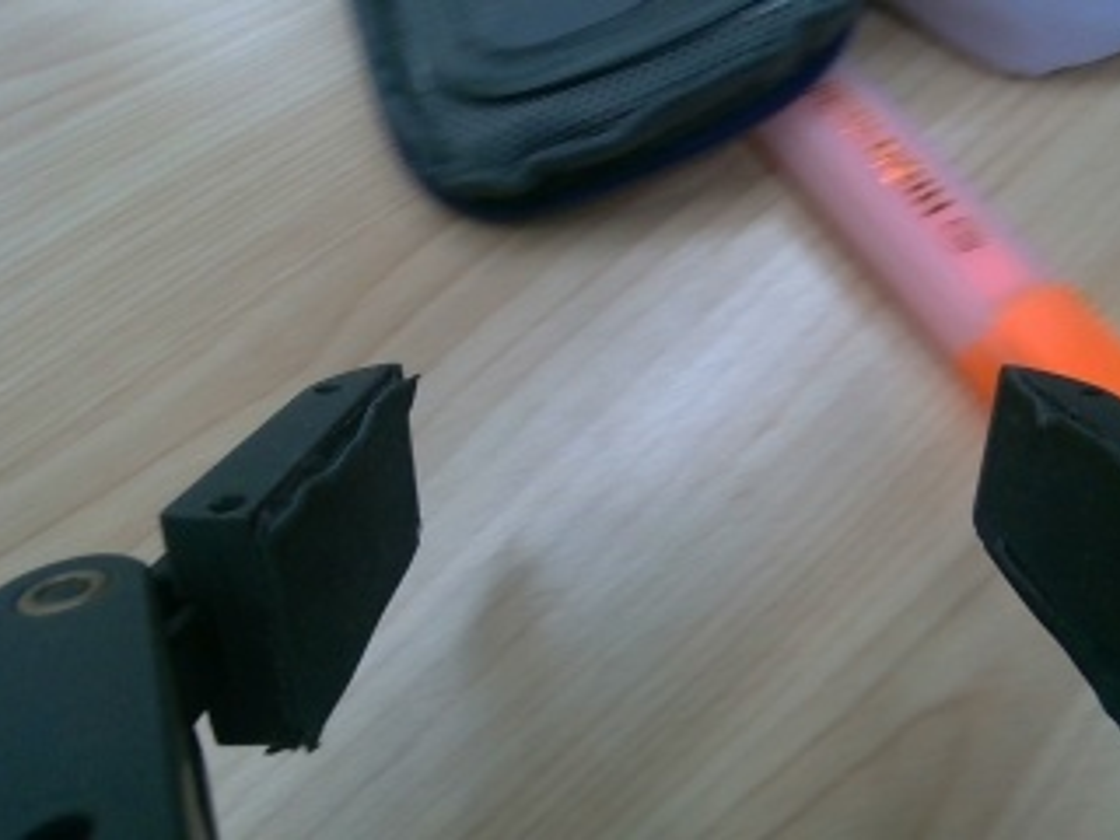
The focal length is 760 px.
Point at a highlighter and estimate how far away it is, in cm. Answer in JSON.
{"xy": [960, 264], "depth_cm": 13.7}
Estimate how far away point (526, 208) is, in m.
0.153
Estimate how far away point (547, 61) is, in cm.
14.9
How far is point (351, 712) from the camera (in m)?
0.122
